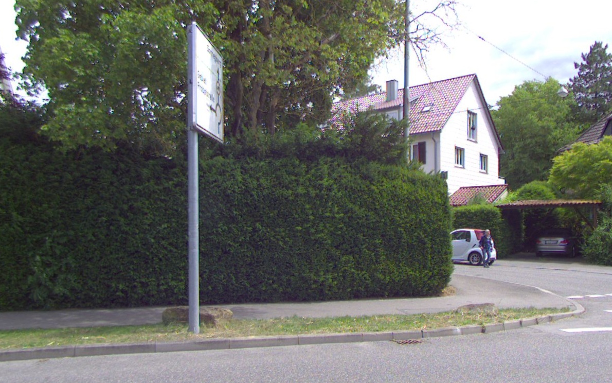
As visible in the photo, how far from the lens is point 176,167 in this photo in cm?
1125

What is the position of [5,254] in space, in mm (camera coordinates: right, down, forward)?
(-6004, 1210, 10047)

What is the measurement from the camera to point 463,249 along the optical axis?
2230cm

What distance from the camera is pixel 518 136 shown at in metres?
54.3

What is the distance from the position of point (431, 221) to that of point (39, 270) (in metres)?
8.87

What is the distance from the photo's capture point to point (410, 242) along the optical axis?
12.4m

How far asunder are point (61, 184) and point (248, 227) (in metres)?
3.96

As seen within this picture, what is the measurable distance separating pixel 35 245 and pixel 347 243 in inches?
266

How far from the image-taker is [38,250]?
10148mm

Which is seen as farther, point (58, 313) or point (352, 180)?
point (352, 180)

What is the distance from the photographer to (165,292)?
1092 centimetres

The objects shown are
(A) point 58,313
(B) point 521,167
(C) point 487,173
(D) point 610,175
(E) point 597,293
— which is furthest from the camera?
(B) point 521,167

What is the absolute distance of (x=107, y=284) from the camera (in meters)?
10.6

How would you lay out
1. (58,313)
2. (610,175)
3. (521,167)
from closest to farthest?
(58,313), (610,175), (521,167)

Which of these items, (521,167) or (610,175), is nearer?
(610,175)

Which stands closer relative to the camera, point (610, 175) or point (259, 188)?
point (259, 188)

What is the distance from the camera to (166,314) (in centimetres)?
847

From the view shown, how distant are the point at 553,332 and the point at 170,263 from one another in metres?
7.53

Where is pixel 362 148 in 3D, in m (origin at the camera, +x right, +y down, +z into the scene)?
(1.45, -1.06, 13.02)

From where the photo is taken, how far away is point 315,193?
38.8 ft

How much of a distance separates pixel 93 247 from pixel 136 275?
1.02 meters

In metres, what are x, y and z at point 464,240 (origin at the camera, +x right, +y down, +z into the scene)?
(7.01, 2.08, 22.37)

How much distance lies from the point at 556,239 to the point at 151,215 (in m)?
20.8
